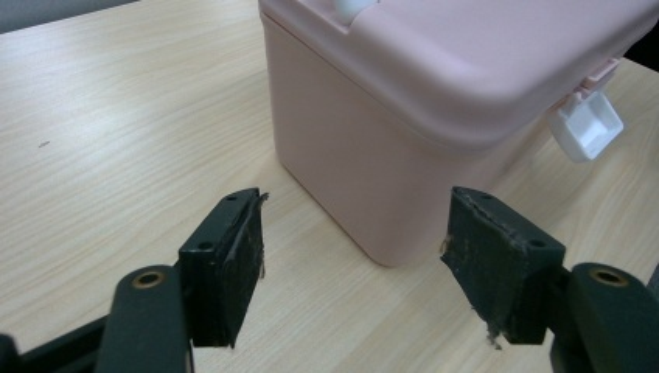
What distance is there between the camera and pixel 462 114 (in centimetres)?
12.2

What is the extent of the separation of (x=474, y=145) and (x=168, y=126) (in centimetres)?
26.5

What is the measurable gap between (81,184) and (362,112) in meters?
0.226

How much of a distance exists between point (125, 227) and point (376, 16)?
0.701ft

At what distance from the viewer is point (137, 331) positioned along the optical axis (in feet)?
0.174

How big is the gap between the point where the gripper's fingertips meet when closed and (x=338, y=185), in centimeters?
10.6

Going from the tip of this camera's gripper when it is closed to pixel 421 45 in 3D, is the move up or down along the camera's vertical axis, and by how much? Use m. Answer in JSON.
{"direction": "up", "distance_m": 0.059}

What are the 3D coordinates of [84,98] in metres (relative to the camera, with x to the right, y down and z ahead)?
(-0.228, -0.082, 0.312)

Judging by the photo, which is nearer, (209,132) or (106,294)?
(106,294)

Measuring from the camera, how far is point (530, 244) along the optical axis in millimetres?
69

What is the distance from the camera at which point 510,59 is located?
4.96 inches

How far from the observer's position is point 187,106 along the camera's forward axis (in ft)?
1.045

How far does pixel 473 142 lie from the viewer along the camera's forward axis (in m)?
0.128

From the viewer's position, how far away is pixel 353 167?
0.192m

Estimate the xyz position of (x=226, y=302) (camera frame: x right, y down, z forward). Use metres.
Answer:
(-0.022, 0.025, 0.071)

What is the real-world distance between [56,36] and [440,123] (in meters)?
0.443

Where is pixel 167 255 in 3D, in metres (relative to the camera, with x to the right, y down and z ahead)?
(-0.108, 0.047, 0.225)

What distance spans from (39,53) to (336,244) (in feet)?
1.219

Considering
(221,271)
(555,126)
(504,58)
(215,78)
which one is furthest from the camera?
(215,78)

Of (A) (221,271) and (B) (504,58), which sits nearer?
(A) (221,271)

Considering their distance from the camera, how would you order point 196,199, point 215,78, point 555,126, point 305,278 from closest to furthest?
point 555,126 → point 305,278 → point 196,199 → point 215,78

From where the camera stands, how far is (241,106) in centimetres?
32.5

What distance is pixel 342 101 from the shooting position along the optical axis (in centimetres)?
16.8

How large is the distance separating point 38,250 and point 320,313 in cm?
18.9

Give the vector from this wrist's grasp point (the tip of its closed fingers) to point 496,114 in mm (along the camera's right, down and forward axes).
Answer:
(51, -33, 9)

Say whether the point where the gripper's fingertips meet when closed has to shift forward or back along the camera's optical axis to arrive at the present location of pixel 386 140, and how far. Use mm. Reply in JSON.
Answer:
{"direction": "forward", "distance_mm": 44}
